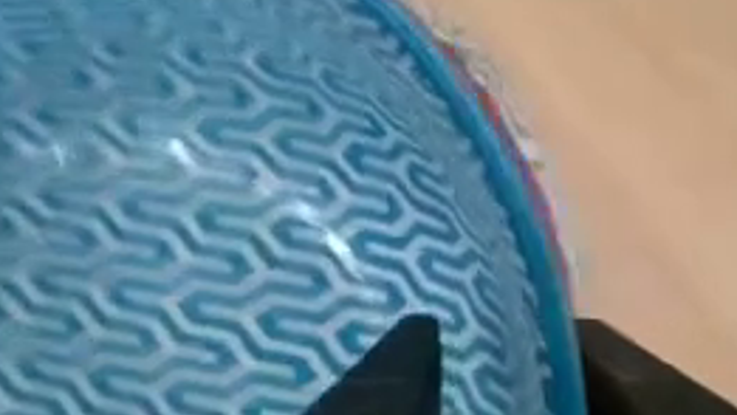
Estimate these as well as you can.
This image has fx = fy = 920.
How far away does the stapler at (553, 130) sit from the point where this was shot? not in the image
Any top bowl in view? yes
